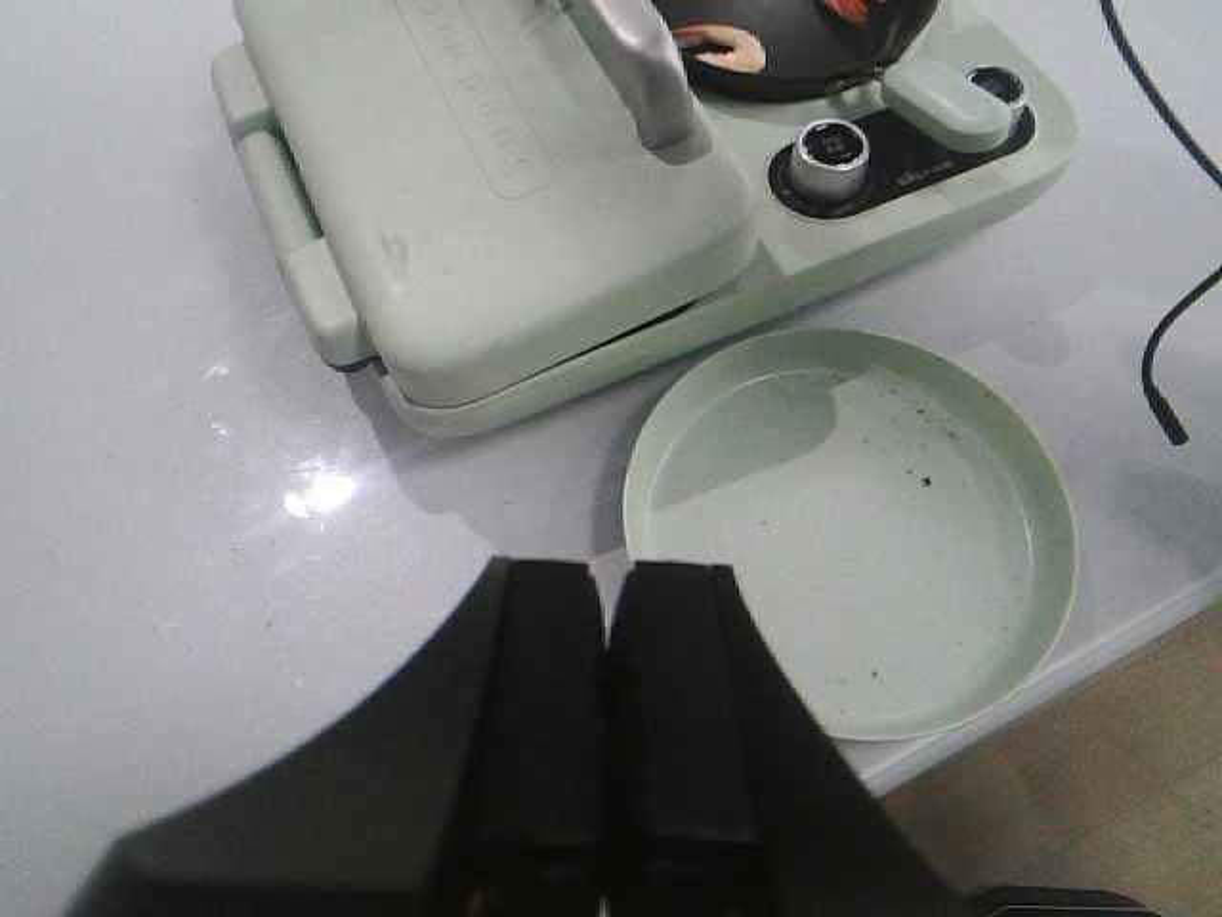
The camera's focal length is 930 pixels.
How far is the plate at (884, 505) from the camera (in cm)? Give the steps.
Physical span ≈ 18.3 cm
Edge pixels: (693, 369), (1034, 670)
Span in pixels = sqrt((1034 - 693)^2 + (670 - 369)^2) = 455 px
Depth = focal length * physical span / span in pixels = 930 * 18.3 / 455 = 37.4 cm
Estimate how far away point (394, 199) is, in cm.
38.1
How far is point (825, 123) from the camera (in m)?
0.419
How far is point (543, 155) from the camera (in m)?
0.383
